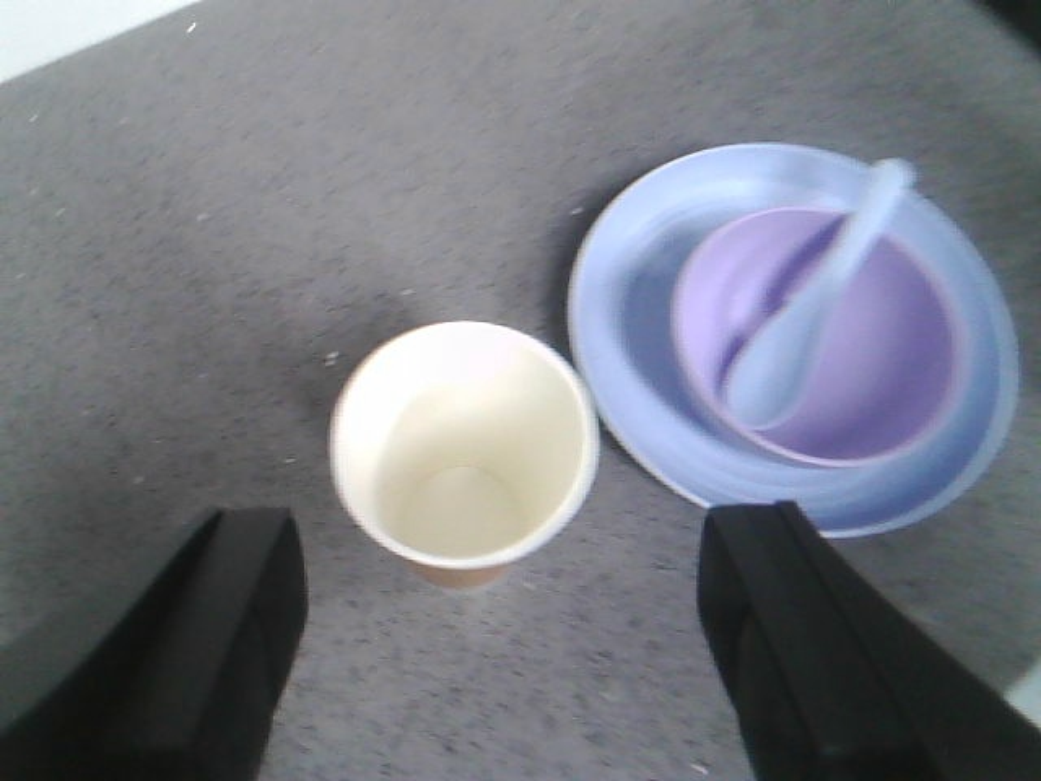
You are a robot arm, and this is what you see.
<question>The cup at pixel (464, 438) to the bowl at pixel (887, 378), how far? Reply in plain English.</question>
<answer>approx 21.3 cm</answer>
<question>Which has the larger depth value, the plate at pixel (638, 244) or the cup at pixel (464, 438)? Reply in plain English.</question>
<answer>The plate is more distant.</answer>
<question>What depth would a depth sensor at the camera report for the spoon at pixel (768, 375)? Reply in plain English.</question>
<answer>It's 41.1 cm away.</answer>
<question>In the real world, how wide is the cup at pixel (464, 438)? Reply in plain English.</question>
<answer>Looks like 9.2 cm.</answer>
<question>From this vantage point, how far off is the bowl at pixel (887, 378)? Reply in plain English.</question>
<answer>Somewhere near 39.9 cm.</answer>
